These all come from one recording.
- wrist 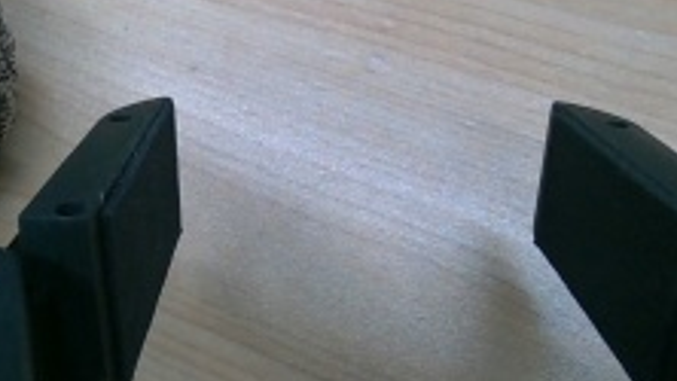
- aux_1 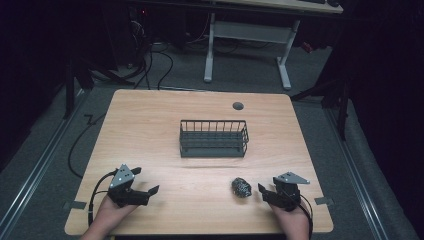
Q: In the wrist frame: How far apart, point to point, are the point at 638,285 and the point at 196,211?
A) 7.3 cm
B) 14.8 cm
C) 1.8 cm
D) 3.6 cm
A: A
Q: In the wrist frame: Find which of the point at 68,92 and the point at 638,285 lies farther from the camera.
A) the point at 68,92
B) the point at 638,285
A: A
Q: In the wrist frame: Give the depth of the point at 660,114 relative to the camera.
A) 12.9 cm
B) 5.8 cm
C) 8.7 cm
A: A
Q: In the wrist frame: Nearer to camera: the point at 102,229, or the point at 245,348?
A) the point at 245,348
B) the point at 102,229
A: B
